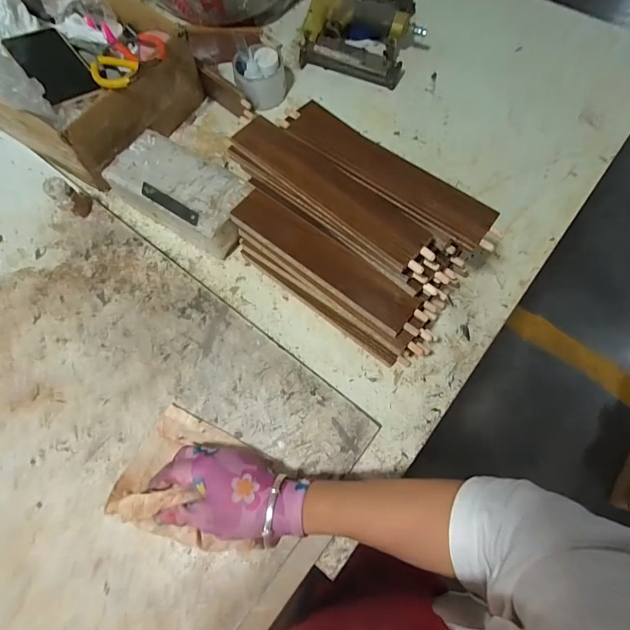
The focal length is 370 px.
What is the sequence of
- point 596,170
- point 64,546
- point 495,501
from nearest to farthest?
point 495,501 → point 64,546 → point 596,170

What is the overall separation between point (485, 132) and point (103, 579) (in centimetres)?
78.8

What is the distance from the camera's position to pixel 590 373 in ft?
4.25

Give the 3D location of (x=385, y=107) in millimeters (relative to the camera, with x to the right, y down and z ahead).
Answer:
(120, -351, 633)

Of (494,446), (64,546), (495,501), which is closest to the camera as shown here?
(495,501)

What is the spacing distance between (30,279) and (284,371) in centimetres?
37.8

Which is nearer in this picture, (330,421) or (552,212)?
(330,421)

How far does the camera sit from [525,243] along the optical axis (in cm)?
53.0

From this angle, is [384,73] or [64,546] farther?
[384,73]

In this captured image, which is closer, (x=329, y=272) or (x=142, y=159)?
(x=329, y=272)

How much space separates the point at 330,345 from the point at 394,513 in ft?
0.72

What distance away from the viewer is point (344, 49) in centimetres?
64.6

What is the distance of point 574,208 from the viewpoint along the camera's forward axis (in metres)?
0.56

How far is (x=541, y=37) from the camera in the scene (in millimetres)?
689

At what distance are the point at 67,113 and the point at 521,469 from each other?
1.41 meters

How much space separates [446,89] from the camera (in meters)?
0.65

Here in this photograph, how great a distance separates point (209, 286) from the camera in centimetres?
52.0

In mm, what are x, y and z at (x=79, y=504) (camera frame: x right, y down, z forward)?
(-260, 209, 413)

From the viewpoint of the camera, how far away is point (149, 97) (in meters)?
0.54

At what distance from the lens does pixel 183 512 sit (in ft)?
1.11

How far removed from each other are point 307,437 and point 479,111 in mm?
593

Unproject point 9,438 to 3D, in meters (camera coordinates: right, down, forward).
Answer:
(-0.358, 0.144, 0.437)

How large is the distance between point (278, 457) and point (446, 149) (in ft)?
1.73
